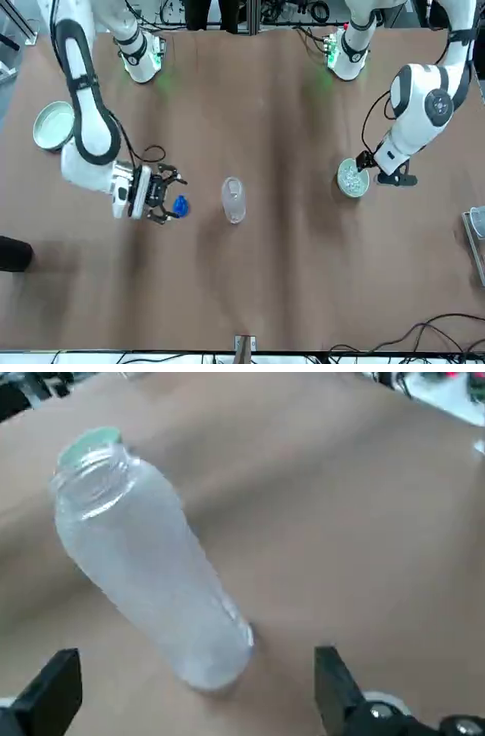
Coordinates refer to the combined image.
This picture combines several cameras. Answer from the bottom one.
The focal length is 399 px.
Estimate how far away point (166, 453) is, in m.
0.75
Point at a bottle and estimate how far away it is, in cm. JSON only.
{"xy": [150, 560], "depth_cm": 27.1}
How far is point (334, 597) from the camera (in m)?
0.40
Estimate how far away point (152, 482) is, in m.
0.26
